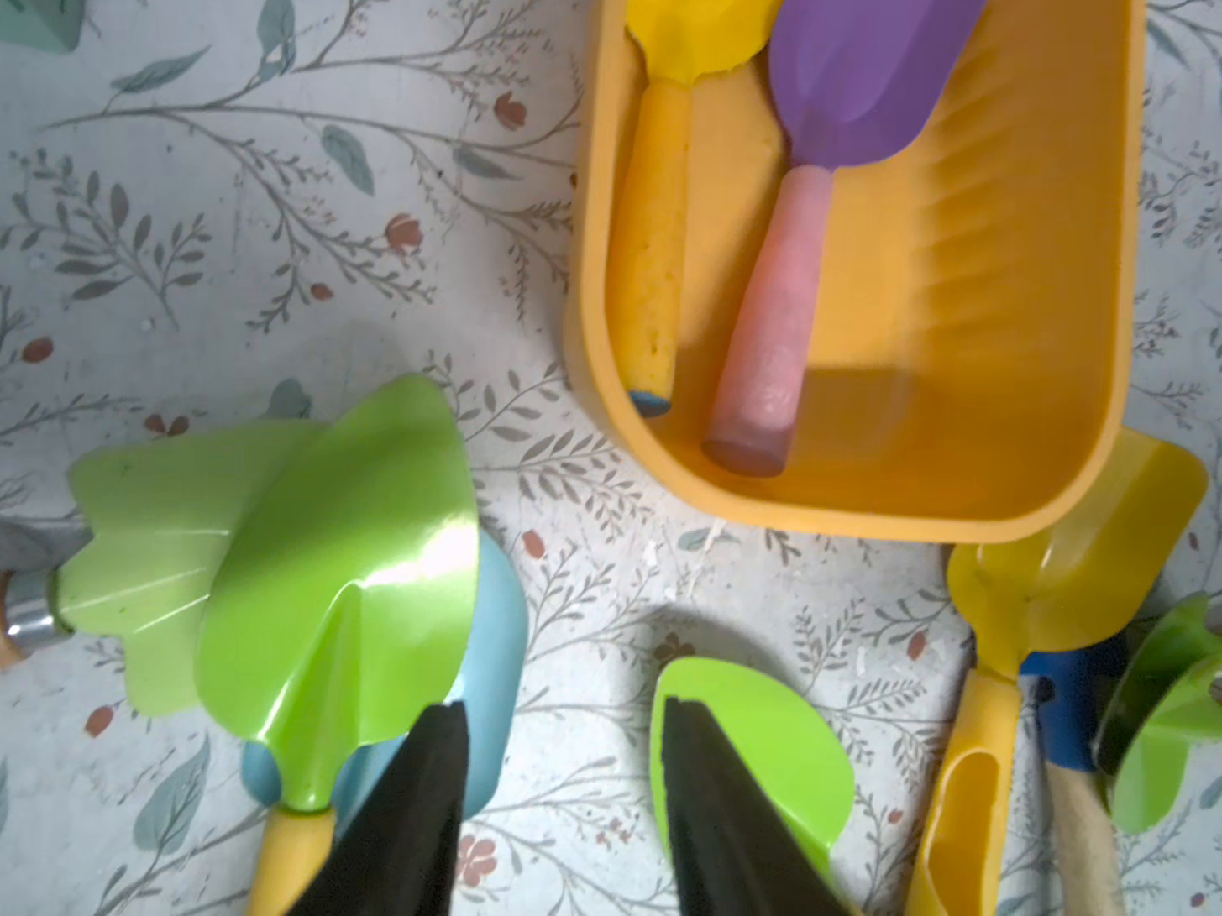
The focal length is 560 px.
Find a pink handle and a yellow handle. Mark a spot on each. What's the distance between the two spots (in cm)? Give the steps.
Pink handle: pixel (745, 445), depth: about 16.2 cm
Yellow handle: pixel (963, 837), depth: about 20.1 cm
Difference across the image: about 16.2 cm
Depth difference = 20.1 - 16.2 = 3.9 cm
Straight-line distance = sqrt(difference across the image^2 + depth difference^2) = sqrt(16.2^2 + 3.9^2) = 16.7 cm
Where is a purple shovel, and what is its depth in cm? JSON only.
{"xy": [885, 1], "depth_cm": 20.2}
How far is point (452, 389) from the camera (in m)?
0.179
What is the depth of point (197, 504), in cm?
15.3
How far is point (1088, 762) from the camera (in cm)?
21.3
